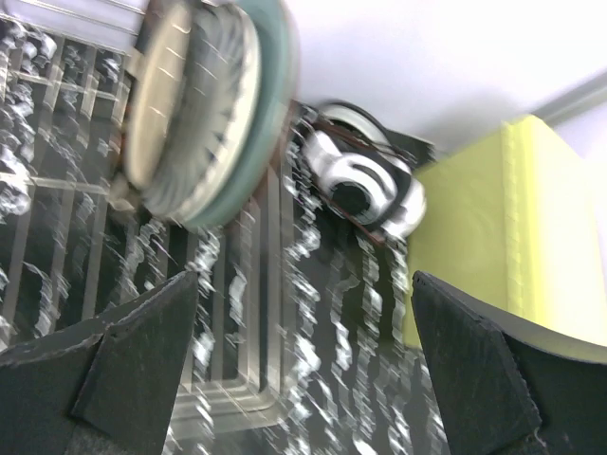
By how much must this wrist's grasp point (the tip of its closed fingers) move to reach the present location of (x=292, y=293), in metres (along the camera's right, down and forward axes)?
(-0.017, 0.058, 0.313)

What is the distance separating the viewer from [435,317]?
12.1cm

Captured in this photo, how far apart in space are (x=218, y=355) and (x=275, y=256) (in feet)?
0.44

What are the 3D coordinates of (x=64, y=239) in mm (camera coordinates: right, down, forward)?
(-239, 8, 363)

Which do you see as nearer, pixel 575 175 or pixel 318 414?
pixel 318 414

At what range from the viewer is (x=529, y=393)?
0.07 metres

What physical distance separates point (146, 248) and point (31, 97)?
0.20 metres

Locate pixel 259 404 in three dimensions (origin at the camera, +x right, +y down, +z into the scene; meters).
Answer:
(-0.053, 0.192, 0.410)

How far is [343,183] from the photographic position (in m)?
0.46

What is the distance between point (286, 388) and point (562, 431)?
40.0cm

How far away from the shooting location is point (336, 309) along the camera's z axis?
19.12 inches

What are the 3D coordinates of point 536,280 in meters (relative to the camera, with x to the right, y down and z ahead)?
(0.236, 0.050, 0.379)

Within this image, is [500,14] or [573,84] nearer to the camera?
[500,14]

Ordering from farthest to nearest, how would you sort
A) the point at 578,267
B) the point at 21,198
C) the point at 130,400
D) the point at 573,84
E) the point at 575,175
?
the point at 573,84
the point at 575,175
the point at 578,267
the point at 21,198
the point at 130,400

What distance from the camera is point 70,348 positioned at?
76 millimetres

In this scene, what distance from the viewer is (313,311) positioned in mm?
470

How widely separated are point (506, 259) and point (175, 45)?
401 mm

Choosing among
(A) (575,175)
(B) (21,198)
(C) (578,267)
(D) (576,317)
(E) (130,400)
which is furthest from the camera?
(A) (575,175)

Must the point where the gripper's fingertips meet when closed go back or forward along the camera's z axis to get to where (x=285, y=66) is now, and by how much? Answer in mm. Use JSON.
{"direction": "forward", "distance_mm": 116}

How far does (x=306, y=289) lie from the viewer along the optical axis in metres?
0.47

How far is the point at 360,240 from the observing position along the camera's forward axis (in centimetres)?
53.4

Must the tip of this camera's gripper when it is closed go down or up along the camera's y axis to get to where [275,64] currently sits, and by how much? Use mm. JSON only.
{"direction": "up", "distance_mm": 142}

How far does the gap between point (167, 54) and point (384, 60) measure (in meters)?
0.27

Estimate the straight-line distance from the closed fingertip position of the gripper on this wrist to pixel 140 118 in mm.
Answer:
253

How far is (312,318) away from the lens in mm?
466

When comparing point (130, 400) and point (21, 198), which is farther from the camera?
point (21, 198)

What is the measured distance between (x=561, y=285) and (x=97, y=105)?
541 millimetres
